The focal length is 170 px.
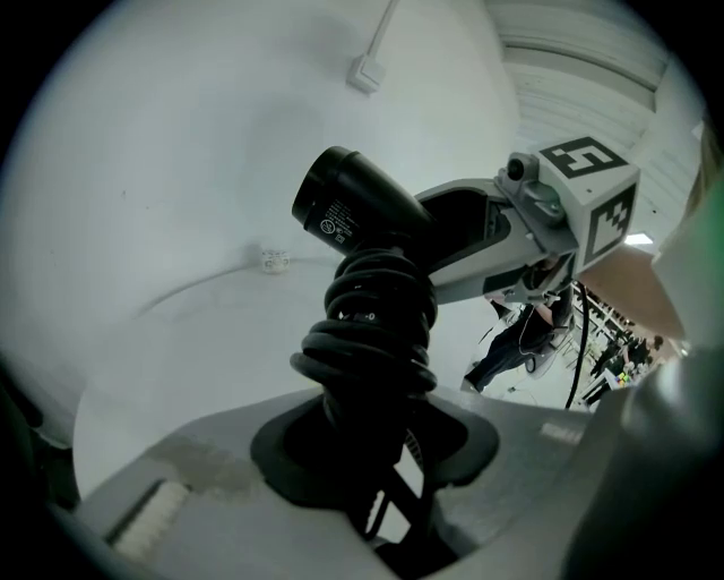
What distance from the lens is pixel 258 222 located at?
370 mm

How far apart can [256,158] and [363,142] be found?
0.310 meters

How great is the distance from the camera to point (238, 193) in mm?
298

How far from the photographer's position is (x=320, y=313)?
34.3 cm

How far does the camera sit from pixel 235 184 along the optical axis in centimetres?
28.4

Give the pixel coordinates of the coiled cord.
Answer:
(369,340)

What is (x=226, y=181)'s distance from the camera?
0.268 meters

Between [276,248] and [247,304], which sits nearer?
[247,304]

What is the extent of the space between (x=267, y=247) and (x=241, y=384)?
0.363 meters

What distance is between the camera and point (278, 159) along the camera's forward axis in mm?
312

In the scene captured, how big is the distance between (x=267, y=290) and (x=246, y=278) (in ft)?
0.242

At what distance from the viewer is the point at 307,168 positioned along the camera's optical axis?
1.209ft

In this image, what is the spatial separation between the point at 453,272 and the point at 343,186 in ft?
0.306

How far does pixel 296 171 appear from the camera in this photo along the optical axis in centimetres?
35.8

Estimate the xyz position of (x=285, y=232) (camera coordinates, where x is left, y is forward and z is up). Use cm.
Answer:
(22.4, 43.6, 17.0)

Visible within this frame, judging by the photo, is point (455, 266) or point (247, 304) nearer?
point (455, 266)

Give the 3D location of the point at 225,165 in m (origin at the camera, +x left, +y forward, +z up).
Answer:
(0.294, 0.247, 0.267)

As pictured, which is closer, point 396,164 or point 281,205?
point 281,205
